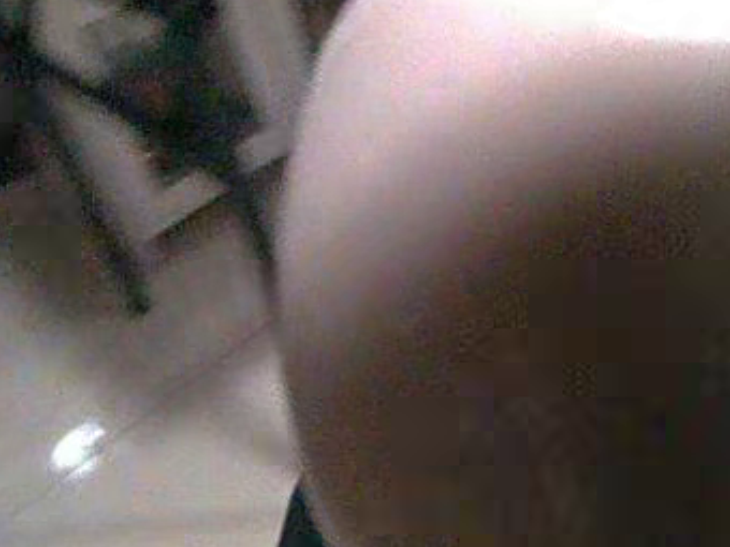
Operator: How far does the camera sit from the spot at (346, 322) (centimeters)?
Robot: Its depth is about 8.7 cm.
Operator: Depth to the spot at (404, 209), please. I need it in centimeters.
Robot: Maybe 8.2 cm.
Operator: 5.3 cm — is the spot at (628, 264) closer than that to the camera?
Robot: nope
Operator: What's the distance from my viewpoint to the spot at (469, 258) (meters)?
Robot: I'd estimate 0.077 m.
